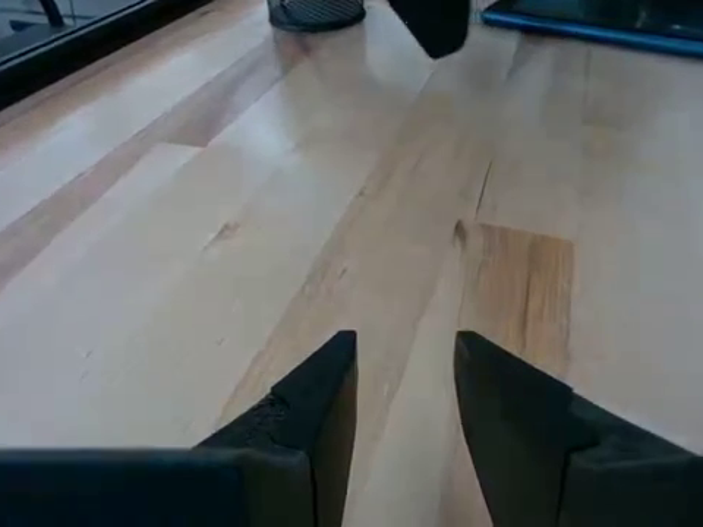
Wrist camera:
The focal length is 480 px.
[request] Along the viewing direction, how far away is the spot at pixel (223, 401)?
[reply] Roughly 5.5 in.
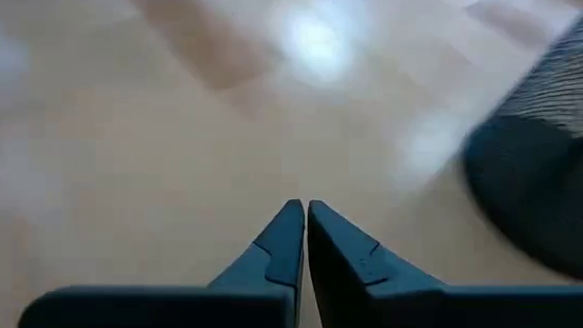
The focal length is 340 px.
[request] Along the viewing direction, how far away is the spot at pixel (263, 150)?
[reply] Roughly 5.7 in.
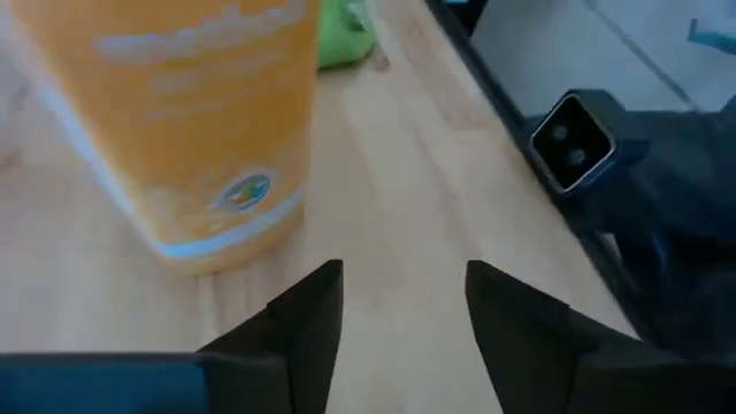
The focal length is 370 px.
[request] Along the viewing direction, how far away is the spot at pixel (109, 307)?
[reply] Roughly 5.9 in.
